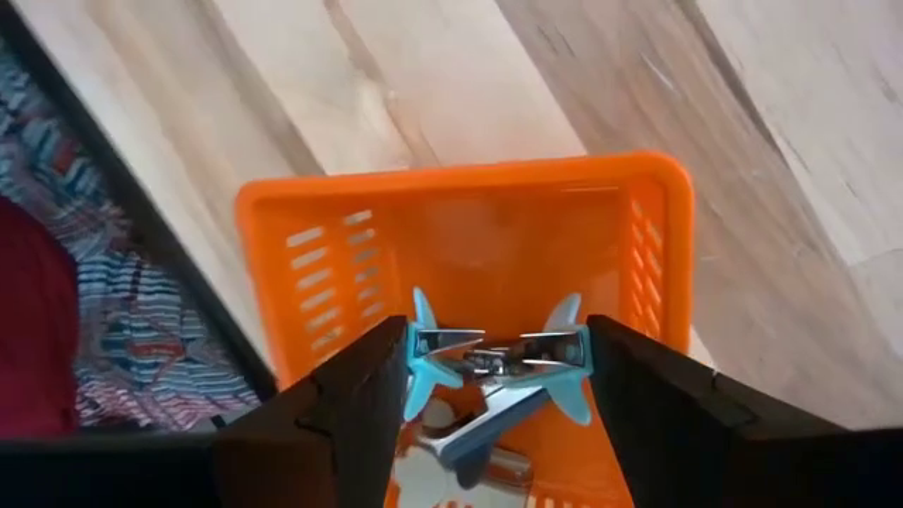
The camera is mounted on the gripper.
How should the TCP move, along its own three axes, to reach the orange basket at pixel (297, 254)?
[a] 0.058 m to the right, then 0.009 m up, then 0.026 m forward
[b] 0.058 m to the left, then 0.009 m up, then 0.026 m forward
b
